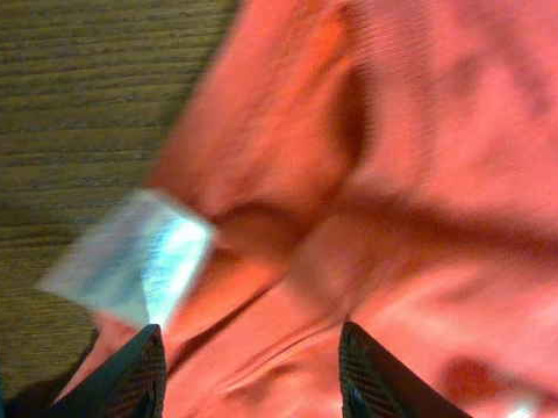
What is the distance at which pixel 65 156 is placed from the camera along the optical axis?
4.53 inches

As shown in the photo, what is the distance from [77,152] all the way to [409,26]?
10.7 cm

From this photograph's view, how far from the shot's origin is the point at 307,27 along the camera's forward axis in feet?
0.363

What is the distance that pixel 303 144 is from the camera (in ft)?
0.385

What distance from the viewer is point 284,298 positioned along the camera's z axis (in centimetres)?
12.6

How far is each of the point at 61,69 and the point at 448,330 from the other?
15.1 centimetres

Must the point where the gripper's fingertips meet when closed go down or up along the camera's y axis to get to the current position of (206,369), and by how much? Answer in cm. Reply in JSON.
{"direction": "down", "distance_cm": 2.3}

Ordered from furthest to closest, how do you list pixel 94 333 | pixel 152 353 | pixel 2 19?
1. pixel 94 333
2. pixel 2 19
3. pixel 152 353

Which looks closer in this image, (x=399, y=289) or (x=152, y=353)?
(x=152, y=353)

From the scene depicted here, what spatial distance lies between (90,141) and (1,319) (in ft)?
0.237

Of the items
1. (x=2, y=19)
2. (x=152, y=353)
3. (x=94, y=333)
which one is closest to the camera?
(x=152, y=353)

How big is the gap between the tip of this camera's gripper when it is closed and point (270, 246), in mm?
35

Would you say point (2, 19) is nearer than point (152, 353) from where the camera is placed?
No

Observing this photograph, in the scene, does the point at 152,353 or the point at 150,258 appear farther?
the point at 150,258

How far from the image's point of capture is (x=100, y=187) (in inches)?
4.62

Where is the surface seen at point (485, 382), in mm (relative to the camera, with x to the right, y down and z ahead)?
(73, 62, 137)

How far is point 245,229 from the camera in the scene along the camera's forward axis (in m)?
0.121

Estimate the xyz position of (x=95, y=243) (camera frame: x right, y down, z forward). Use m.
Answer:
(-0.061, 0.011, 0.121)

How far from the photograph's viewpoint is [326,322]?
0.419 ft

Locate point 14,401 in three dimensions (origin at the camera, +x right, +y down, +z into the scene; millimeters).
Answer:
(-98, 71, 132)

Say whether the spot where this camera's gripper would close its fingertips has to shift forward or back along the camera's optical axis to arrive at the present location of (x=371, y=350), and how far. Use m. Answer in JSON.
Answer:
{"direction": "back", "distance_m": 0.017}

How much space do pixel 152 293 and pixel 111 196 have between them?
35mm

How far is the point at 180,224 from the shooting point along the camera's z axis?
4.74 inches

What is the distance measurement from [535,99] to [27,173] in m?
0.158

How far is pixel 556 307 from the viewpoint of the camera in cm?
13.0

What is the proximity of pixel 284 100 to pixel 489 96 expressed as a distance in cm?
6.1

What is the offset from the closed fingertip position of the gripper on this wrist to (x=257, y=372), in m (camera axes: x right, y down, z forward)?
(-0.001, 0.024, 0.037)
